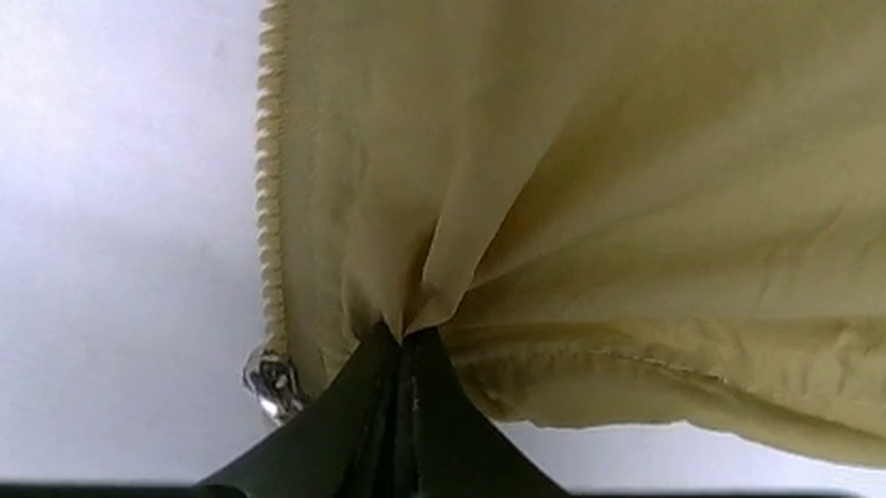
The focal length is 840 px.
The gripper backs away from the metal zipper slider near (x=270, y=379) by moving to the right.
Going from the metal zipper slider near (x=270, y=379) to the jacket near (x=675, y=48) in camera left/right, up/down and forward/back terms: 7 centimetres right, 5 centimetres up and 3 centimetres back.
